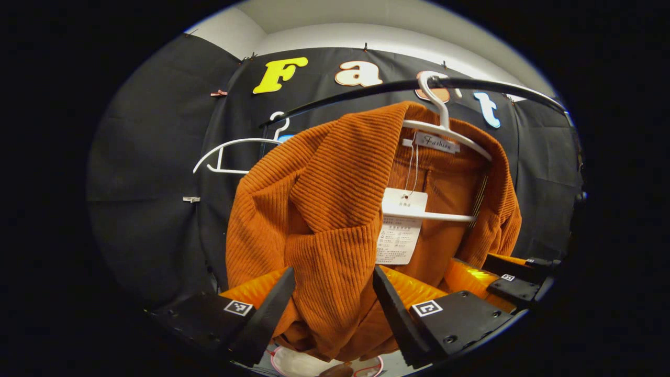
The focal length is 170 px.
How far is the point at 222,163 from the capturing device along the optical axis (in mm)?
791

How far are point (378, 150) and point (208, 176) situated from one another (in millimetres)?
1019

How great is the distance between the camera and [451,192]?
149 millimetres

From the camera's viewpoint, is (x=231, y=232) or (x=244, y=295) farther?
(x=231, y=232)

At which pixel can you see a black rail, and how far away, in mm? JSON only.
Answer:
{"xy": [366, 89], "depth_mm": 194}

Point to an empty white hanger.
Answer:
(230, 152)

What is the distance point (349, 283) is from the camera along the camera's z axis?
0.381ft

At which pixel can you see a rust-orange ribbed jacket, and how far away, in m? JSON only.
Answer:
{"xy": [324, 209], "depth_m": 0.129}

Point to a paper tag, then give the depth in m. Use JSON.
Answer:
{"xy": [400, 225], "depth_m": 0.151}

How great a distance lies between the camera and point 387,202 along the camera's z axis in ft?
0.487

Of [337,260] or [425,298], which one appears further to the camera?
[337,260]

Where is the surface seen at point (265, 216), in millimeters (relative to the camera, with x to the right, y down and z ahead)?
(-60, 24, 135)

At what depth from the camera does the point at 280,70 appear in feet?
2.241

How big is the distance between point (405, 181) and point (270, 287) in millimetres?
155

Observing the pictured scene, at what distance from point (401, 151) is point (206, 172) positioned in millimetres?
1041

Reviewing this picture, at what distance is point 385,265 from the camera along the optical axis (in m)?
0.157

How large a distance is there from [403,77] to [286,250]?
0.958 meters

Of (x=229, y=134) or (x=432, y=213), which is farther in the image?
(x=229, y=134)

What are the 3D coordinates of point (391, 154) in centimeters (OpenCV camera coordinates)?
(4.2, -3.1, 11.4)

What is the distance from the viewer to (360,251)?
119mm

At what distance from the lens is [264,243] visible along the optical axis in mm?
129
